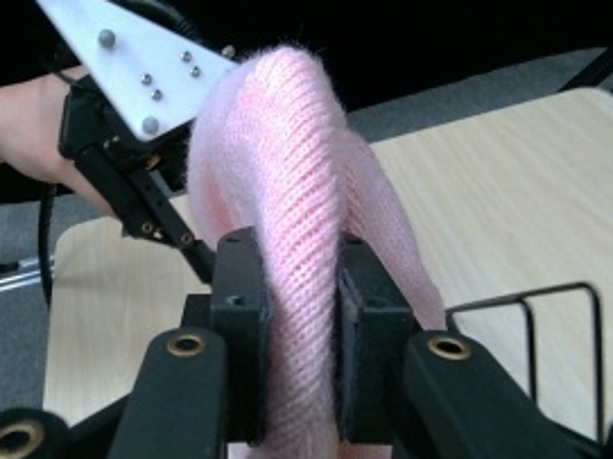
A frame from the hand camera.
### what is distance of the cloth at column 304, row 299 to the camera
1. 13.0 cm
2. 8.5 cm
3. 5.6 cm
2

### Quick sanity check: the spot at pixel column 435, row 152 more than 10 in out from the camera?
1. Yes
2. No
1

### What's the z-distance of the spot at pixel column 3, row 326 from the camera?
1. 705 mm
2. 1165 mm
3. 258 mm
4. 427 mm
2

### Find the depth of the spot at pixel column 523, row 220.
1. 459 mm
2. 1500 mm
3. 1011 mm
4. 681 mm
1

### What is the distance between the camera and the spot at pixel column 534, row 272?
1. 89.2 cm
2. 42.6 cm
2

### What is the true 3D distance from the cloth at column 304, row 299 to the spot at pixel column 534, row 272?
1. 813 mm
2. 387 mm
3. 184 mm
2

